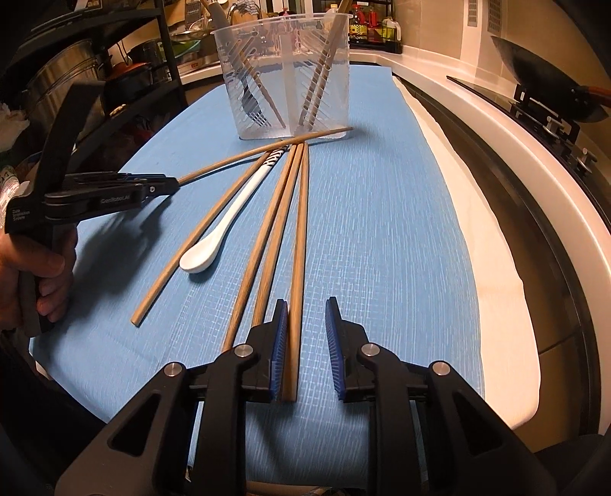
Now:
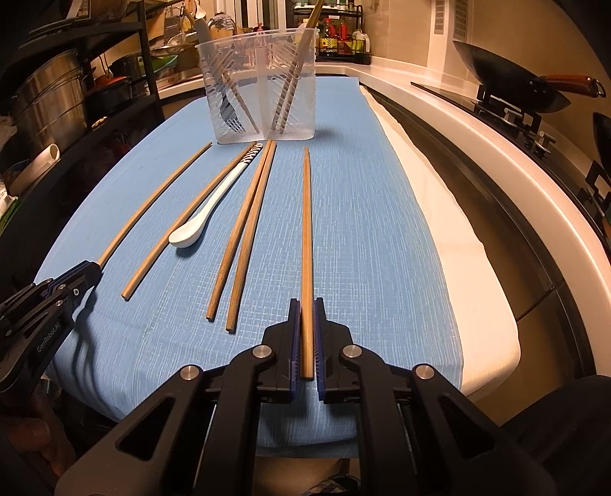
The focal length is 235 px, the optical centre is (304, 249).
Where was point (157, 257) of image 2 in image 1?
[168, 279]
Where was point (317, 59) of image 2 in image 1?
[349, 46]
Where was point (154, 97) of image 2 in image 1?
[176, 83]
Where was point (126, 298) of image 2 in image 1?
[136, 324]
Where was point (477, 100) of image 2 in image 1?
[515, 100]
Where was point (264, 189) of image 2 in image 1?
[290, 202]
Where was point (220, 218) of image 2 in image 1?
[238, 236]
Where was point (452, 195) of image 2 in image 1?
[496, 220]
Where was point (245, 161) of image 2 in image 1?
[269, 164]
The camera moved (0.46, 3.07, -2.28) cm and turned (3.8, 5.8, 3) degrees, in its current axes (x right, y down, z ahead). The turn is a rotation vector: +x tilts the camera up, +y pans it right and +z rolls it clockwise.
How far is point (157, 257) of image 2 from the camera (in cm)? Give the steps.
Match in image 1: (168, 279)
Lens distortion: too large to triangulate
Depth by eye ≈ 16.1 cm
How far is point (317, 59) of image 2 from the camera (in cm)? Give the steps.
Match in image 1: (349, 46)
Lens distortion: too large to triangulate
Depth by eye ≈ 97.1 cm
